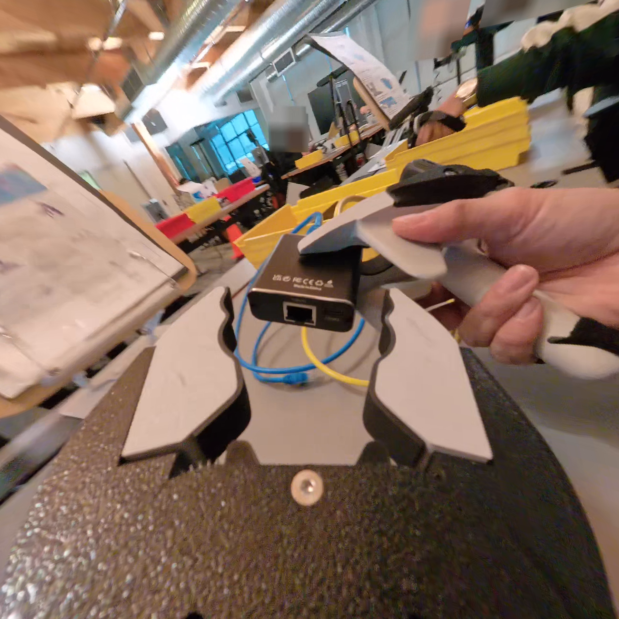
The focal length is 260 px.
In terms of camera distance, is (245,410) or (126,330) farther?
(126,330)

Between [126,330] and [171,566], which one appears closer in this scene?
[171,566]

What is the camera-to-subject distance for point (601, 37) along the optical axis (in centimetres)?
44.0

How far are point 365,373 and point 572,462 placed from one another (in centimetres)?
15.1

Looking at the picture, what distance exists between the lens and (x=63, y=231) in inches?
15.74

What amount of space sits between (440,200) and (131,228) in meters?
0.509

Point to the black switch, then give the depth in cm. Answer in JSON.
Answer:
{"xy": [303, 284], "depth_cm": 12.8}

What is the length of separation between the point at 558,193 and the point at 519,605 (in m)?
0.155

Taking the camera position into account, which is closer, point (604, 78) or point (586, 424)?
point (586, 424)

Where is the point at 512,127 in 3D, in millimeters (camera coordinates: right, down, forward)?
(410, -368, 524)

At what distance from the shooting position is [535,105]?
0.926 m

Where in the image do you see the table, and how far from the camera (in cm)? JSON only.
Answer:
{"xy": [552, 395], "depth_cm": 18.4}

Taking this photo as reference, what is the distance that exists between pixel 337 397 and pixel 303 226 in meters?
0.299

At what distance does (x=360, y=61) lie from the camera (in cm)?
102.3

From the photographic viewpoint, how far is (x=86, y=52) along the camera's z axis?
4.239 metres

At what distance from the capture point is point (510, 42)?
310.8 centimetres

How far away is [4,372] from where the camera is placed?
302 mm

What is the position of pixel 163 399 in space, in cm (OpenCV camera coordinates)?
(-3.9, 2.4, 6.9)

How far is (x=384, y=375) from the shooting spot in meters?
0.077
